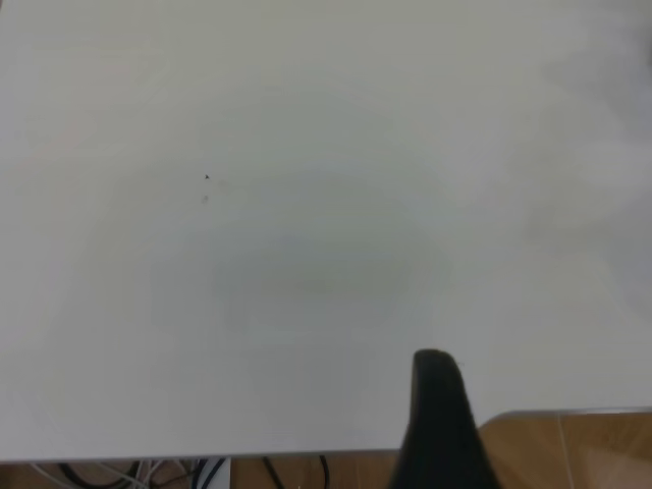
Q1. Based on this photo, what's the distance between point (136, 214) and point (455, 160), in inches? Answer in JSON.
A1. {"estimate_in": 11.1}

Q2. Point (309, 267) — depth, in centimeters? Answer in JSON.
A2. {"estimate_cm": 51.0}

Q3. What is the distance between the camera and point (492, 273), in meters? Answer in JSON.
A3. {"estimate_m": 0.511}

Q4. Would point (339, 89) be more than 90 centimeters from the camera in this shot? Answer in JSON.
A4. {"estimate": false}

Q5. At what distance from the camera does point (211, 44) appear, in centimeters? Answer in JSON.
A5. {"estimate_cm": 61.0}

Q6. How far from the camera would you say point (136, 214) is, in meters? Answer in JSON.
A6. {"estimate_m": 0.529}

